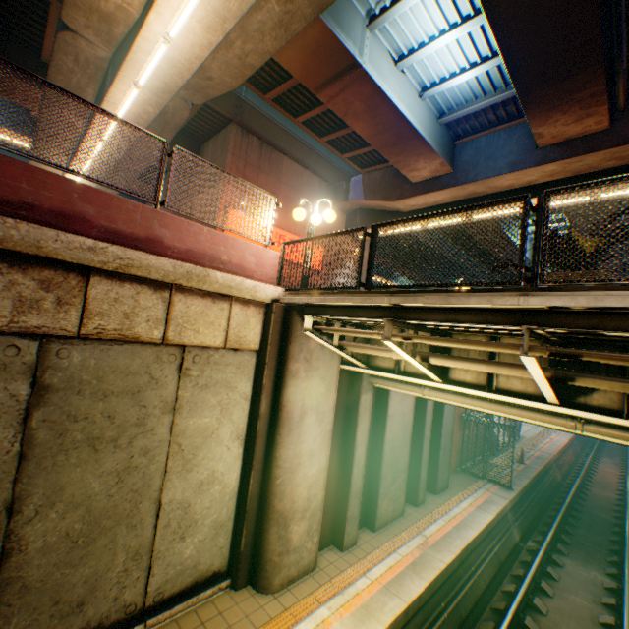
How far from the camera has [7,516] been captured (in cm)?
419

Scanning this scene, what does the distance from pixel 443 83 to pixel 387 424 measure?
12400 millimetres

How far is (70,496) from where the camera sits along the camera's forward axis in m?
4.66

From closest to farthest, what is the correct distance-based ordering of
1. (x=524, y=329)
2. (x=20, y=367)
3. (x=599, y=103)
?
(x=524, y=329) < (x=20, y=367) < (x=599, y=103)

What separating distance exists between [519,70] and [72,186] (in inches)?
473

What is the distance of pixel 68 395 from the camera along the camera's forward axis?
4.60 meters

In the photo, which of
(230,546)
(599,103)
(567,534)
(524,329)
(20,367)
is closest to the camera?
(524,329)

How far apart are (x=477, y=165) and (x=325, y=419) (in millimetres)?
13372

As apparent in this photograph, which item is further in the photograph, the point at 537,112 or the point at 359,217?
the point at 359,217

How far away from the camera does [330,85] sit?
35.4 feet

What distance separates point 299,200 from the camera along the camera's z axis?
1834cm

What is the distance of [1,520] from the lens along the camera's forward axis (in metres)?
4.15

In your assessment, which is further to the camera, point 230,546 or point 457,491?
point 457,491

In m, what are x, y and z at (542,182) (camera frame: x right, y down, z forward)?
(9.73, -5.65, 13.45)

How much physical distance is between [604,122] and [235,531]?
55.1 feet

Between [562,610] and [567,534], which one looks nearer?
[562,610]

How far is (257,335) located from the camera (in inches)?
269

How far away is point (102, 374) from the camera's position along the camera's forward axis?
4.89 m

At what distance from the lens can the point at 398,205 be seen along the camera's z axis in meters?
17.4

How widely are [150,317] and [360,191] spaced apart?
16.3m

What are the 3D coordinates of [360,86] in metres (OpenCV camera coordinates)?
(1.55, -7.73, 10.68)

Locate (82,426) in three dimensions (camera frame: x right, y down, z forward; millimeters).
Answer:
(-3496, 1678, 4730)

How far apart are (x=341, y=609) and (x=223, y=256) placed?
747cm
